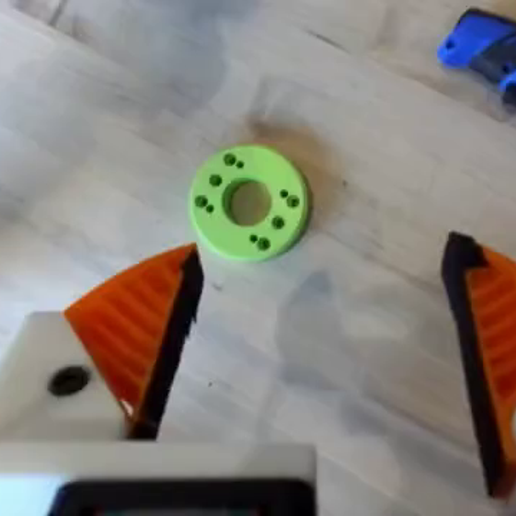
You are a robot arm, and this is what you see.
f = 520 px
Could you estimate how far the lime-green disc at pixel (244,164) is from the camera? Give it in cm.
40.3
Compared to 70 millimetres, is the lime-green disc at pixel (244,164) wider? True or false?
true
